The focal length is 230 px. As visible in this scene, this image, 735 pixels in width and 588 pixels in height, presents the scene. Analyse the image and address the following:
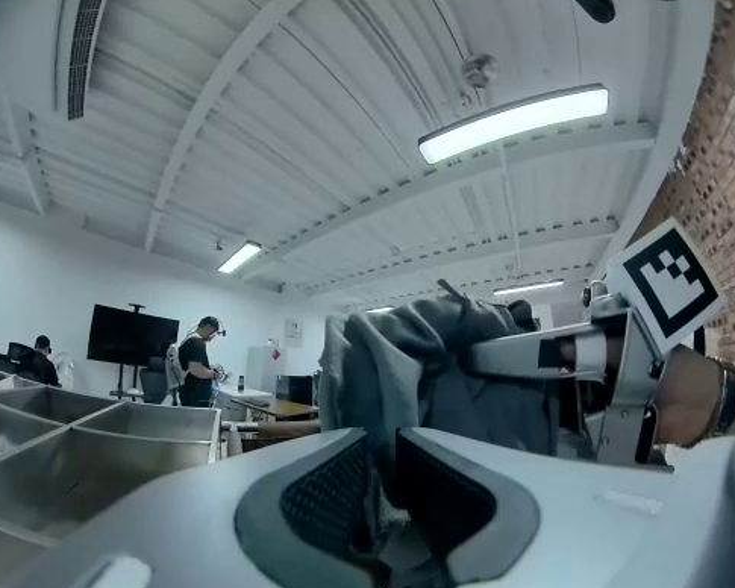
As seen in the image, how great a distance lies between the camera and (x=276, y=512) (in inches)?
1.54

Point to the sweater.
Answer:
(408,365)

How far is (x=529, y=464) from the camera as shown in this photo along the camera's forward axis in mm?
49

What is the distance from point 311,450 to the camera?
0.229 feet

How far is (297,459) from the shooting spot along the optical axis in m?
0.06

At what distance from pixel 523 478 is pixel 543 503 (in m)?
0.01

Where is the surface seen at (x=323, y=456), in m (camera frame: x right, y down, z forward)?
(-0.016, 0.055, 0.066)

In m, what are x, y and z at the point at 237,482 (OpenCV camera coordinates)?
(-0.038, 0.051, 0.048)

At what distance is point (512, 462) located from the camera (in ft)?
0.17

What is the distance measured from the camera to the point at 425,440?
0.08 metres

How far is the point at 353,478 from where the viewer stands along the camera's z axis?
0.08 meters

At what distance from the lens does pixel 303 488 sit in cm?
5.5
